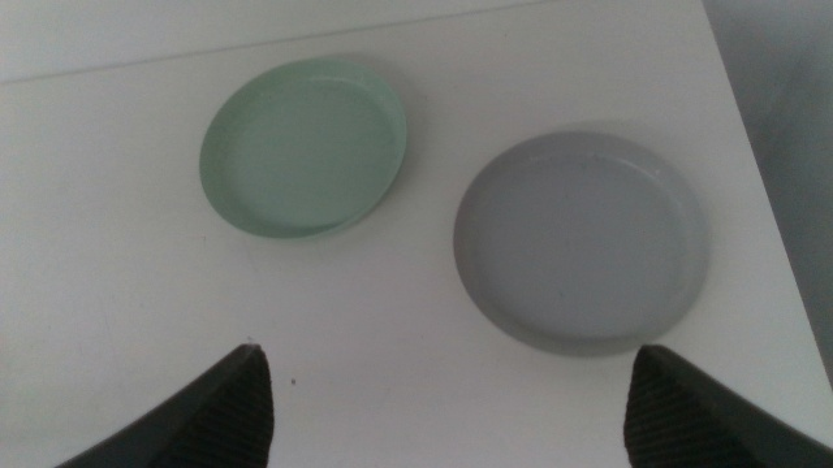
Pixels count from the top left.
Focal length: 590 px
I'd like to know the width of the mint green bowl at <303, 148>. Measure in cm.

19.2 cm

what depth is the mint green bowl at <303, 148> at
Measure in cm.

54.7 cm

